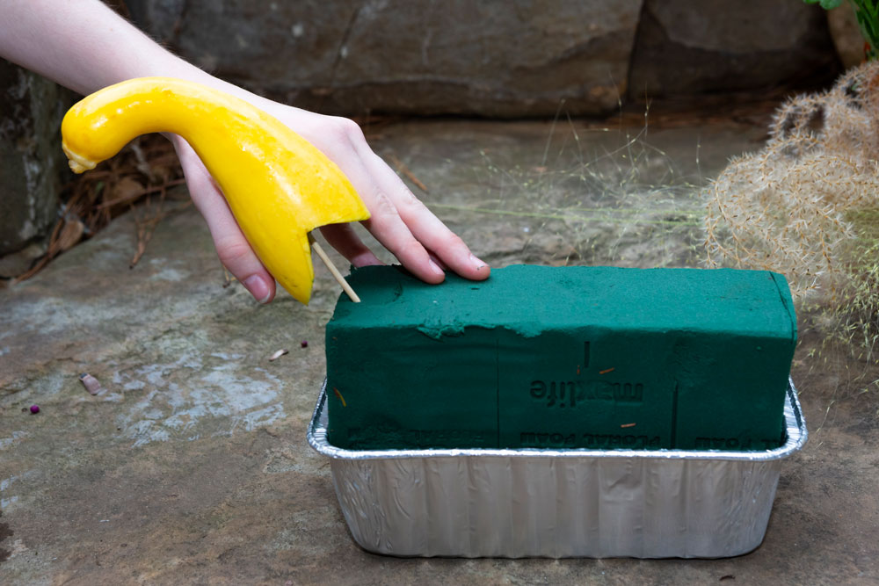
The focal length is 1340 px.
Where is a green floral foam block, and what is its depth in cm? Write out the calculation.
Position in the image: (562, 360)
Edge pixels: (330, 364), (790, 357)
Apparent size = √((790 - 330)² + (364 - 357)²) = 460 px
Physical size ≈ 21.5 cm
Depth = focal length · physical size / apparent size = 1340 · 21.5 / 460 = 62.6 cm
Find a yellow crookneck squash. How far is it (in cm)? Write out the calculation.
Position in the image: (233, 159)
Edge pixels: (93, 93), (359, 220)
Apparent size = √((359 - 93)² + (220 - 93)²) = 295 px
Physical size ≈ 14.0 cm
Depth = focal length · physical size / apparent size = 1340 · 14.0 / 295 = 63.6 cm
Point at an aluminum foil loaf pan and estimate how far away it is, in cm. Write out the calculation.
Position in the image: (557, 497)
Edge pixels: (336, 494), (772, 497)
Apparent size = √((772 - 336)² + (497 - 494)²) = 436 px
Physical size ≈ 20.8 cm
Depth = focal length · physical size / apparent size = 1340 · 20.8 / 436 = 63.9 cm
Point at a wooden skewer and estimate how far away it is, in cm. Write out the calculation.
Position in the image: (333, 270)
Edge pixels: (308, 235), (358, 302)
Apparent size = √((358 - 308)² + (302 - 235)²) = 84 px
Physical size ≈ 4.0 cm
Depth = focal length · physical size / apparent size = 1340 · 4.0 / 84 = 63.8 cm
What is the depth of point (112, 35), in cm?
69.7
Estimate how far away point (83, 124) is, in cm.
62.5
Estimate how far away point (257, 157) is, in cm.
63.1
